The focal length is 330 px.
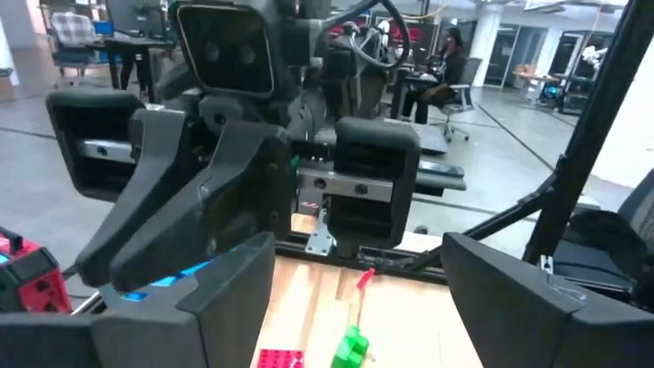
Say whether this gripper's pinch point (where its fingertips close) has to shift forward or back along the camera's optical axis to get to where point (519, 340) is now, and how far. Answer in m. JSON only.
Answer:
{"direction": "back", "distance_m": 0.040}

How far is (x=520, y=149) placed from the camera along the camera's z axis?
454.9 centimetres

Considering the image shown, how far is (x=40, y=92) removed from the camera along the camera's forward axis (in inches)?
183.75

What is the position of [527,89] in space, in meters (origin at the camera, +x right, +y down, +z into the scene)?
(3.535, -1.745, 5.864)

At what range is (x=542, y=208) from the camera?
1.879 feet

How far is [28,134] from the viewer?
3.442 meters

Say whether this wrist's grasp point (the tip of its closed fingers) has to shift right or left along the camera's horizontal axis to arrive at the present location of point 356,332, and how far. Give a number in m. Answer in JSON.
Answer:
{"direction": "right", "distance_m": 0.030}

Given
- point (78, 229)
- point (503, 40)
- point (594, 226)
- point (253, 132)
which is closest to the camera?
point (253, 132)

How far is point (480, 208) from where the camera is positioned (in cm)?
288.7

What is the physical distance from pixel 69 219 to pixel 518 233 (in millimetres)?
3183

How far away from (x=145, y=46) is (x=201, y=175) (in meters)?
4.337

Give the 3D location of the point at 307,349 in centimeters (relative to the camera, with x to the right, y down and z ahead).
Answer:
(-3.5, 24.7, 50.2)

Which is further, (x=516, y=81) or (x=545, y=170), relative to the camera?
(x=516, y=81)

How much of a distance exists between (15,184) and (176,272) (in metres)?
3.353

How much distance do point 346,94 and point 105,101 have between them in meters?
0.174

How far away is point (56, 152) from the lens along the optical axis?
3103 mm

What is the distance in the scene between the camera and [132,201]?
0.388 feet

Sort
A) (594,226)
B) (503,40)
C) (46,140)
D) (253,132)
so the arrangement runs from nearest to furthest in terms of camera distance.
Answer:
(253,132) < (594,226) < (46,140) < (503,40)

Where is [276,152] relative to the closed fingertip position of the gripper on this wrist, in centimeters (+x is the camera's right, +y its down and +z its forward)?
(-3.3, -3.4, 3.3)

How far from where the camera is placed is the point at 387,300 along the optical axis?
0.614m

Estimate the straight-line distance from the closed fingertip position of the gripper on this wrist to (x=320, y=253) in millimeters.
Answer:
595

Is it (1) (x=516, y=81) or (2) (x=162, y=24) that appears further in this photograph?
(1) (x=516, y=81)

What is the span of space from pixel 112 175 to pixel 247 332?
0.161 m

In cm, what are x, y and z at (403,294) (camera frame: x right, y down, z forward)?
(14.0, 20.6, 63.2)

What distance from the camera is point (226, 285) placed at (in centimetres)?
7.0

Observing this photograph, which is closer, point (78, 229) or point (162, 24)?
point (78, 229)

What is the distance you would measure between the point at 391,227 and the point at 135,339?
134 millimetres
